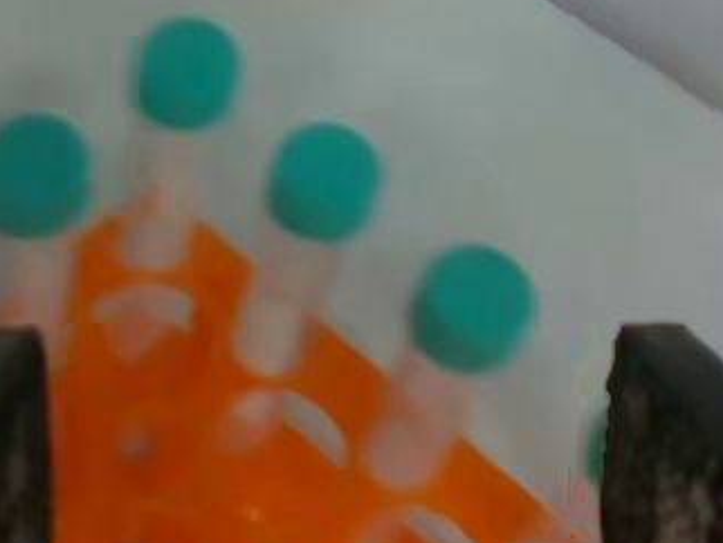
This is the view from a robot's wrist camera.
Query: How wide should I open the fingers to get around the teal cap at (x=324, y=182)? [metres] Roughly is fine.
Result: Approx. 0.02 m.
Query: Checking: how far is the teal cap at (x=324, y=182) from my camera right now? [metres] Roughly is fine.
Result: Approx. 0.24 m.
